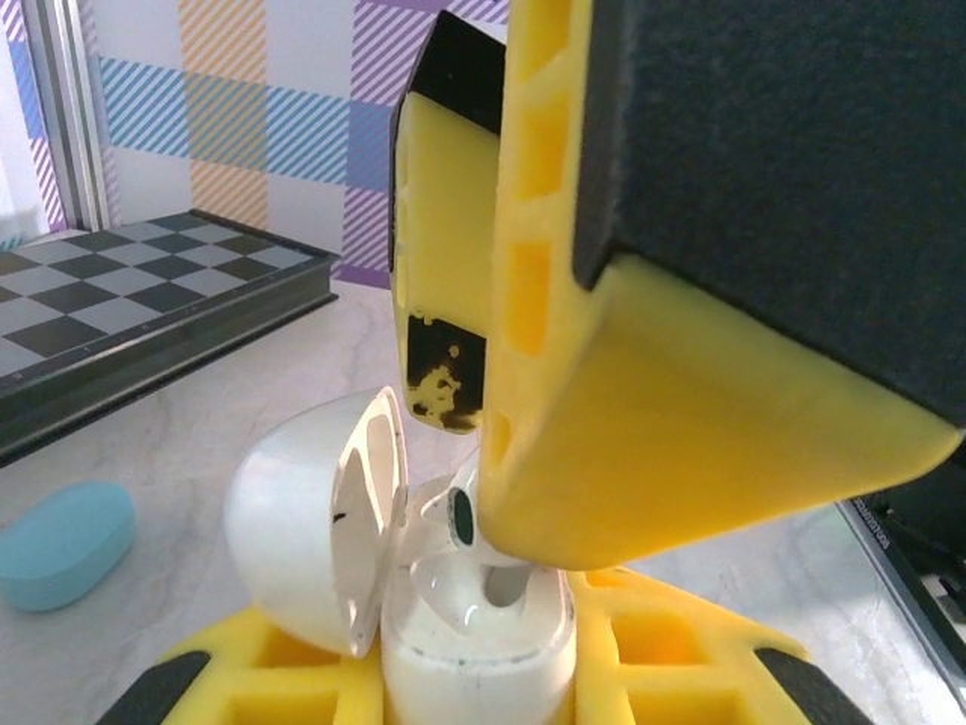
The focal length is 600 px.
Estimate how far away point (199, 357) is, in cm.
42.3
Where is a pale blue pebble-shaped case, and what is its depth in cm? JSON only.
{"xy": [65, 546], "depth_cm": 24.8}
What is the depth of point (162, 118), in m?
0.629
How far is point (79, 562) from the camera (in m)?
0.244
